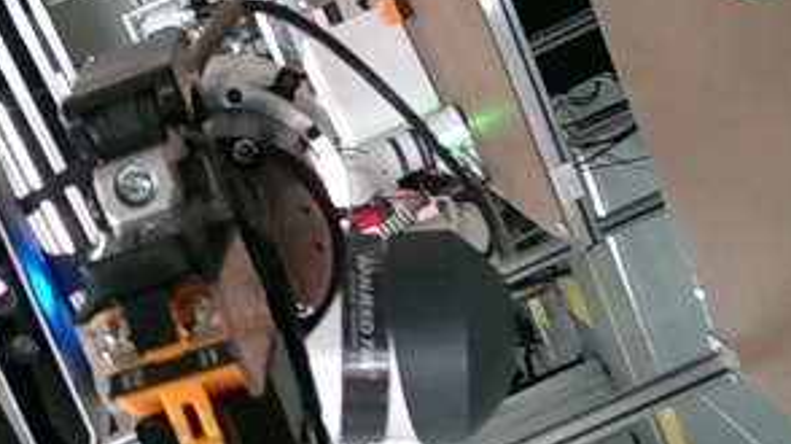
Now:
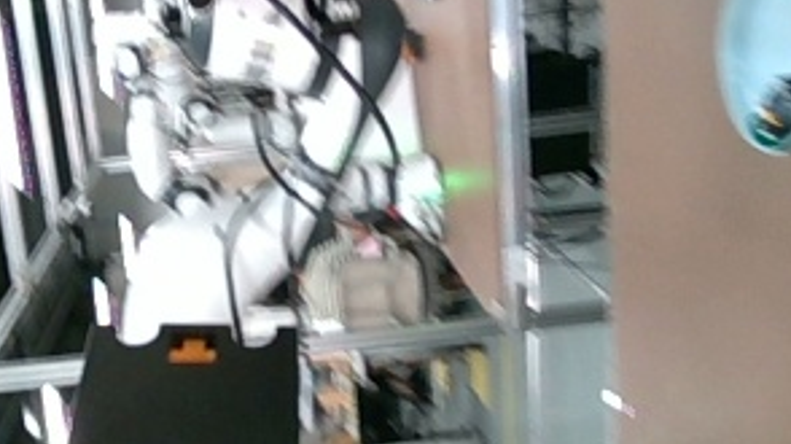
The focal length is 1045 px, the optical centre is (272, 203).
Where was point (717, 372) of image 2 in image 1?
[780, 218]
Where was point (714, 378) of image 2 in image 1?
[780, 224]
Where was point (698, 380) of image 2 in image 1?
[766, 232]
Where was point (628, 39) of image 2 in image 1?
out of view
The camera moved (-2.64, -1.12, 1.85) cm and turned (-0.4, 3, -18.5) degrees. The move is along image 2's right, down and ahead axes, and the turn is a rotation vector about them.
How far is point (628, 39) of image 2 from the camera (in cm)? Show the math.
In image 1: out of view, so can't triangulate
Depth ~ 137.1 cm
